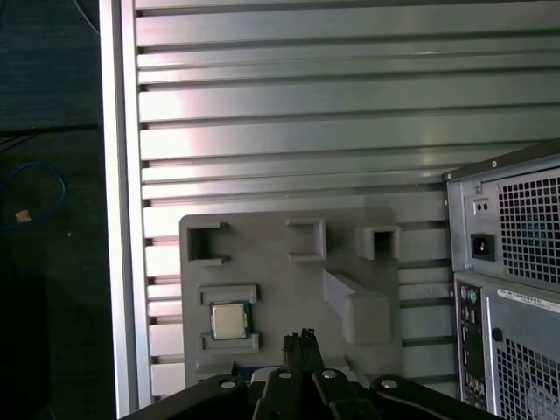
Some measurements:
<question>I'd like the distance from the camera to the spot at (65, 262). A rough figure will do. Use a full sentence.</question>
<answer>In camera coordinates, the spot at (65, 262) has a depth of 1183 millimeters.</answer>
<question>So is the spot at (482, 194) further from the camera than 400 millimeters, would you say?</question>
<answer>no</answer>
<question>What's the distance to the spot at (514, 125) from the camera position? A rough figure will do. Use a full sentence.</question>
<answer>The range from the camera to the spot at (514, 125) is 364 millimeters.</answer>
<question>I'd like the distance from the camera to the spot at (469, 197). A rough figure will do. Use a full sentence.</question>
<answer>The spot at (469, 197) appears at a camera distance of 335 millimeters.</answer>
<question>Camera-to-spot at (332, 57) range? A rough figure will do. Use a full sentence.</question>
<answer>From where the picture was taken, the spot at (332, 57) is about 361 millimeters away.</answer>
<question>What's the z-distance of the spot at (76, 160) from the camera? A rough figure will do. Use a full sentence.</question>
<answer>In this image, the depth of the spot at (76, 160) is roughly 1203 millimeters.</answer>
<question>quick q: the spot at (444, 21) under 200 millimeters from the cam?</question>
<answer>no</answer>
